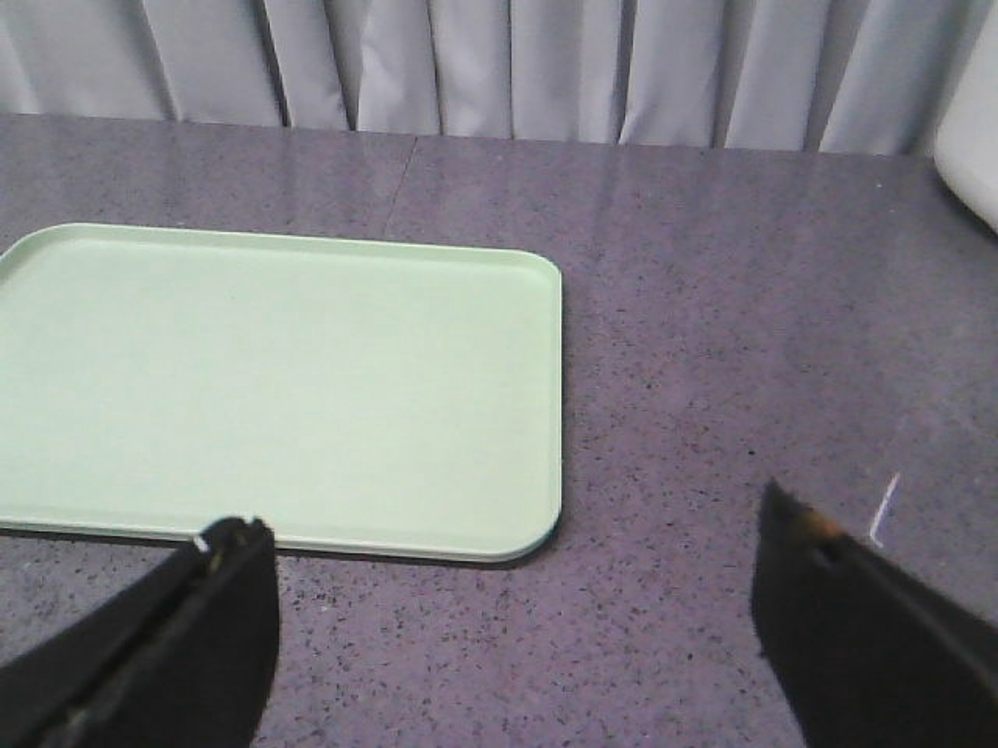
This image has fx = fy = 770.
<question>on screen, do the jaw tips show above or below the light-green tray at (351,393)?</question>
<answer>below</answer>
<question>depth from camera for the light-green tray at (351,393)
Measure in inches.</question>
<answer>17.1 inches</answer>
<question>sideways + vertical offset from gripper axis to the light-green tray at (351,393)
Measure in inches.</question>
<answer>3.4 inches left; 4.0 inches down</answer>
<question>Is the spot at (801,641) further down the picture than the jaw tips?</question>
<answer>yes</answer>
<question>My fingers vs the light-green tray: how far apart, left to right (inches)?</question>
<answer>3.4 inches left</answer>
